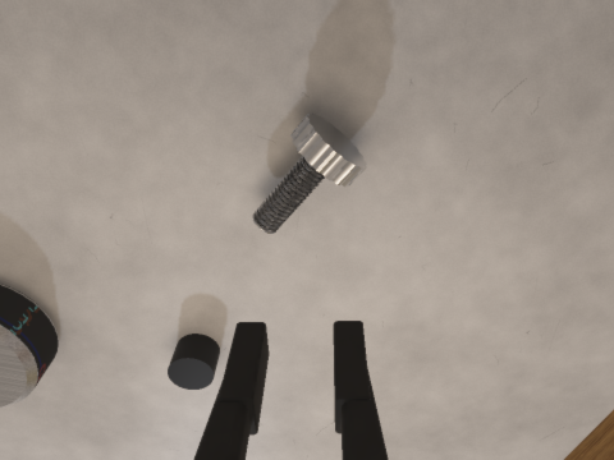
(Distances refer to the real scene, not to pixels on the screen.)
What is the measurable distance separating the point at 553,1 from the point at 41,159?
26.6 cm

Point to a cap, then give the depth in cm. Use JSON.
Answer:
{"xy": [193, 362], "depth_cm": 29.6}

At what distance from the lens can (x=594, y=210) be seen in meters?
0.258

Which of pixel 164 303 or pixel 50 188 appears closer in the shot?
pixel 50 188

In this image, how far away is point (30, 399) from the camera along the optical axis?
34.9 cm

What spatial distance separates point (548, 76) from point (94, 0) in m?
0.217

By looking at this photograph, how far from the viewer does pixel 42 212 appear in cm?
26.8

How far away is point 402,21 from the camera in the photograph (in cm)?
21.1

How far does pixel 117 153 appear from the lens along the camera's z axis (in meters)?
0.249

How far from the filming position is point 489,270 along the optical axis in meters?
0.282

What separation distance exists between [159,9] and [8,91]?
0.289ft

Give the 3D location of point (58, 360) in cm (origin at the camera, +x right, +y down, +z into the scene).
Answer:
(-17.2, 9.1, 32.8)

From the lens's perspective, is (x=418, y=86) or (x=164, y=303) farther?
(x=164, y=303)

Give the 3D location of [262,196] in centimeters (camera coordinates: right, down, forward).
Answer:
(-2.4, -1.9, 25.9)

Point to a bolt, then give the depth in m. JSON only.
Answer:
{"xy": [303, 178], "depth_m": 0.226}

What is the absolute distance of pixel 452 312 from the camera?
0.300 meters

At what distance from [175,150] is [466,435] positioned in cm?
31.2

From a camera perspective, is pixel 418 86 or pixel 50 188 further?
pixel 50 188

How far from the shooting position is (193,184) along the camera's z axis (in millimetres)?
257
